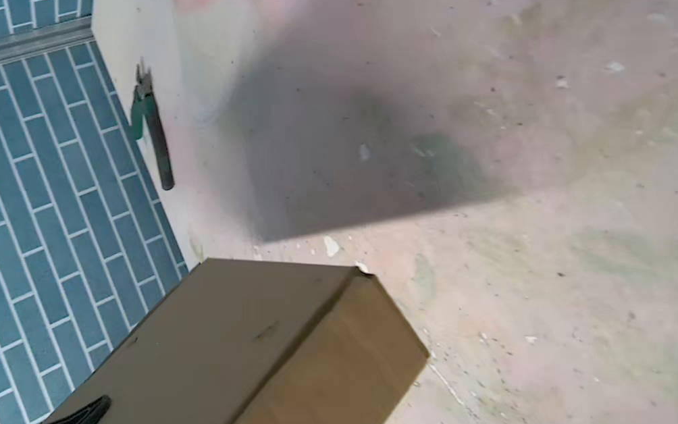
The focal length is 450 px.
Prompt: How far is the point at [656, 218] from me, looking through this camera?
[1] 13.9 centimeters [2] 21.1 centimeters
Response: [2]

Prompt: How far apart, point to point, are the point at [157, 195] and the point at [585, 379]?
[1] 75.7 centimeters [2] 130.7 centimeters [3] 225.5 centimeters [4] 389.3 centimeters
Response: [1]

Prompt: What distance separates the point at [62, 263] from the camera?
[1] 160.1 centimeters [2] 766.4 centimeters [3] 350.2 centimeters [4] 73.2 centimeters
Response: [4]

Prompt: Identify the one closer to the camera: the point at [228, 46] or the point at [122, 27].
[1] the point at [228, 46] [2] the point at [122, 27]
Response: [1]

Prompt: Say which is nearer to the lens: the point at [157, 195] or the point at [585, 379].
[1] the point at [585, 379] [2] the point at [157, 195]
Response: [1]

Prompt: how far away is the point at [78, 254] from the camera in this shot
[1] 39.3 centimeters [2] 74.9 centimeters
Response: [2]

Prompt: If you measured straight from the point at [656, 218] to the point at [228, 46] with a ruler, what would you get?
[1] 69.4 centimeters [2] 32.9 centimeters
Response: [2]

